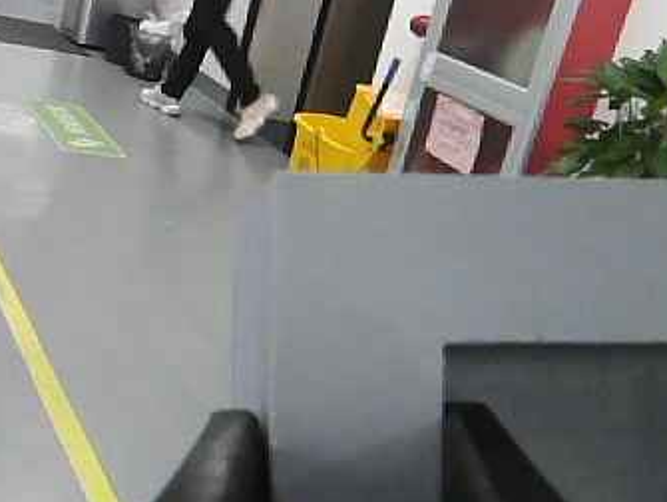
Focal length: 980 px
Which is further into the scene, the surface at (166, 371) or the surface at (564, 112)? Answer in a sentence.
I think the surface at (564, 112).
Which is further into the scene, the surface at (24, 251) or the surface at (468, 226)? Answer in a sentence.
I think the surface at (24, 251).
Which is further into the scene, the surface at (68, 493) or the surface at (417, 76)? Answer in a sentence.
I think the surface at (417, 76).
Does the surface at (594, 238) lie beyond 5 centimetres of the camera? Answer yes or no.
Yes
